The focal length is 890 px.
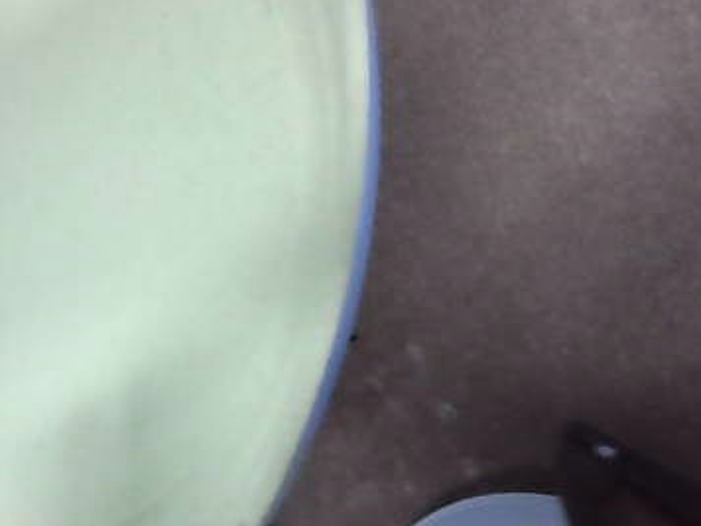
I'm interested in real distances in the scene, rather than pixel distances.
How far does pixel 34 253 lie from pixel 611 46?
19.6cm

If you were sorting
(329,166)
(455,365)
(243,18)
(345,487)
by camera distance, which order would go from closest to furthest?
(329,166), (243,18), (455,365), (345,487)

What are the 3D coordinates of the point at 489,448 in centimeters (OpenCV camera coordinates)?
(5.1, 6.8, 33.3)

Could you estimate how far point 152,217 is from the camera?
0.175m

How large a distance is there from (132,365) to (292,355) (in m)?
0.048

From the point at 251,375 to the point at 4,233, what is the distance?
85 mm

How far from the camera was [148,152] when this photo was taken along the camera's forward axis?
0.579 feet

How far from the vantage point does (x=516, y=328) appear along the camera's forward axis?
12.75 inches

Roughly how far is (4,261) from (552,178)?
18.7 cm

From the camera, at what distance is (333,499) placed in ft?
1.287

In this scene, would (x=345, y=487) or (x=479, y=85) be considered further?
(x=345, y=487)

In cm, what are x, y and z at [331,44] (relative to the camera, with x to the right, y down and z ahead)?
(-0.3, -3.4, 13.8)

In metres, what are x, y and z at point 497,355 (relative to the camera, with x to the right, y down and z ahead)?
(0.053, 0.034, 0.329)

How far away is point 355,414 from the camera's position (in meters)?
0.380

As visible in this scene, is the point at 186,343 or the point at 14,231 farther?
the point at 14,231

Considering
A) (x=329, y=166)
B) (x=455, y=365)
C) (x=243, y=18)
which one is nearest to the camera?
(x=329, y=166)

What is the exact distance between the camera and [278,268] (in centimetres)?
15.2

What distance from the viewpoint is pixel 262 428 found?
5.61 inches

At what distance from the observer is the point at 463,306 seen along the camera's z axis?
1.112 ft

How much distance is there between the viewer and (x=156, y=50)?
17.6 centimetres

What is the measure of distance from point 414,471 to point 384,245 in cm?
9.1

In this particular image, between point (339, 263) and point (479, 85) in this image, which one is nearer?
point (339, 263)

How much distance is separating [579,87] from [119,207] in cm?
18.0
